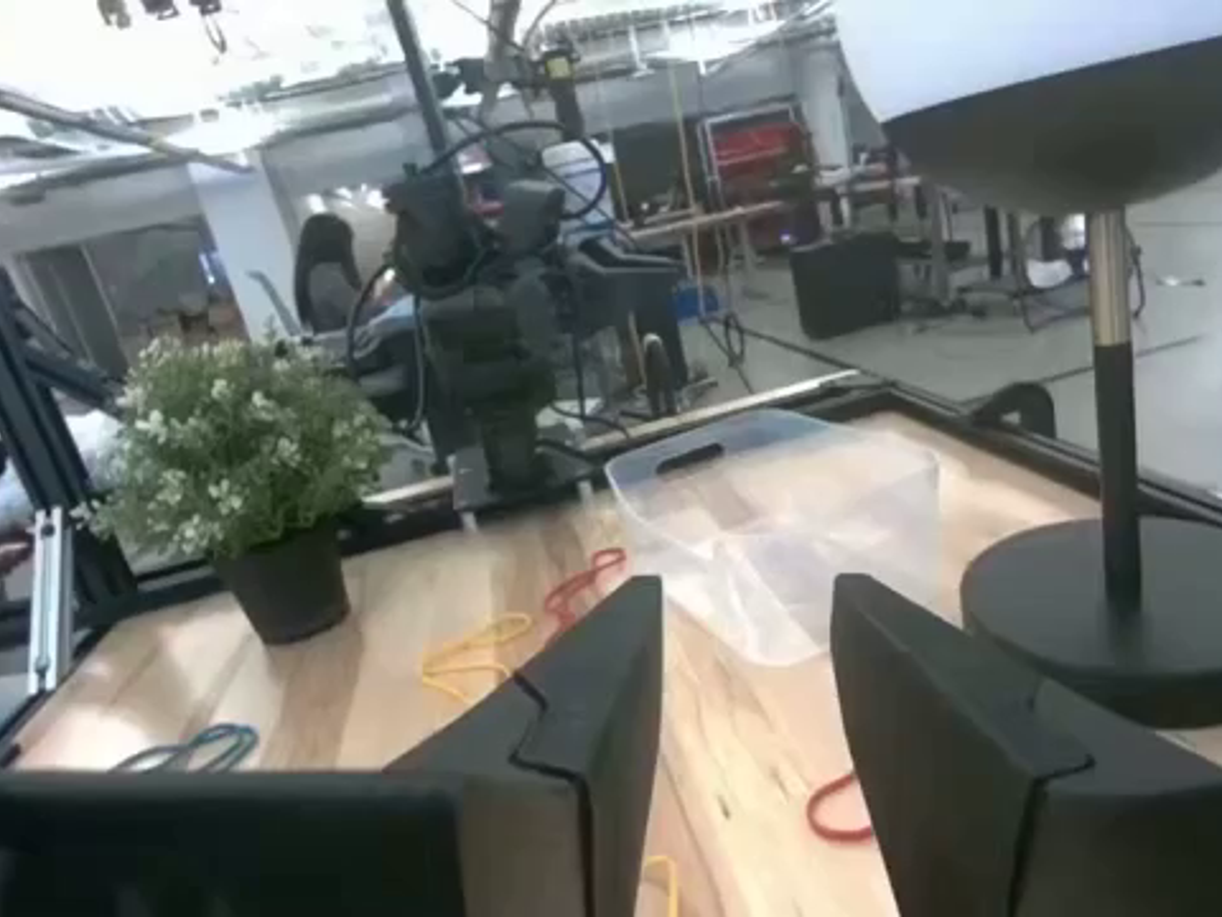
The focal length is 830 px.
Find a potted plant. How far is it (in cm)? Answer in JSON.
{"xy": [245, 459], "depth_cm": 51.3}
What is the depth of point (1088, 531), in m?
0.451
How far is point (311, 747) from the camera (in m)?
0.456
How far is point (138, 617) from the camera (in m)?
0.697
